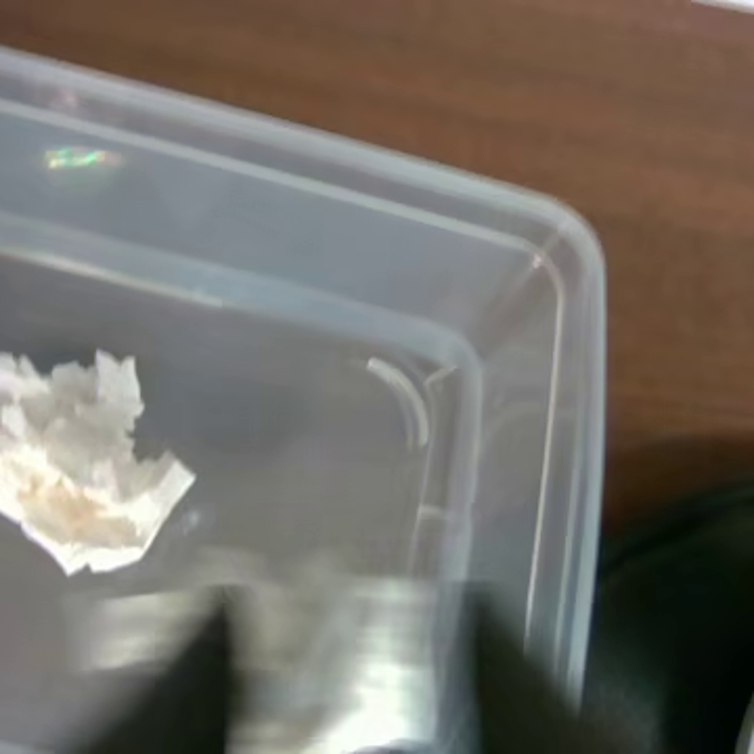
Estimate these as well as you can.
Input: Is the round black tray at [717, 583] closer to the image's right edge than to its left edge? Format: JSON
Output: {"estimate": "yes"}
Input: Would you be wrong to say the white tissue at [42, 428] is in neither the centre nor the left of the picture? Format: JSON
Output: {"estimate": "yes"}
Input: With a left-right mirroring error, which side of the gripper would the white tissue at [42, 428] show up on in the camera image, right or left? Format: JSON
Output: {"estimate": "right"}
